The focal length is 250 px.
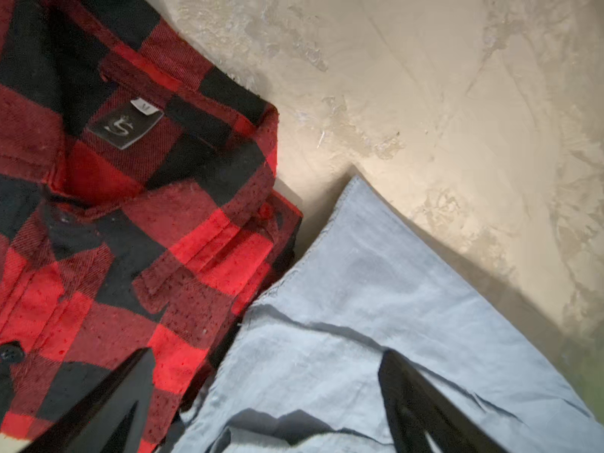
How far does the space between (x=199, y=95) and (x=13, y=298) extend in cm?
14.0

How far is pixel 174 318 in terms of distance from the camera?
0.470 ft

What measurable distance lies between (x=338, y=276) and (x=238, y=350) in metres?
0.094

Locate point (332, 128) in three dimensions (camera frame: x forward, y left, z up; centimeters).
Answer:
(19.0, -2.1, 6.8)

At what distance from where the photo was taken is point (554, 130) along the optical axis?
0.260 meters

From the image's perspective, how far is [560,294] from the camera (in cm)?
31.3

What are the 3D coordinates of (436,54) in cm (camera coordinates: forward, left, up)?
(20.6, -10.0, 12.2)

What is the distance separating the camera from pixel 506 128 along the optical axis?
242mm

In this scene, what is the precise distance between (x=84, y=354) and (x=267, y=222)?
12.6cm

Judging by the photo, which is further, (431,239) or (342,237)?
(431,239)

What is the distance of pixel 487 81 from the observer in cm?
22.6

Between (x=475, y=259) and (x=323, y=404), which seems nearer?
(x=323, y=404)

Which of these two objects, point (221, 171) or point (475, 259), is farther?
point (475, 259)

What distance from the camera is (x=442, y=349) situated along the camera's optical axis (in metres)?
0.277

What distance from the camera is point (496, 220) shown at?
26.2cm

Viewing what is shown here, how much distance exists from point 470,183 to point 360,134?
113mm

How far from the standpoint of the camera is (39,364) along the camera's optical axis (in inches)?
4.72
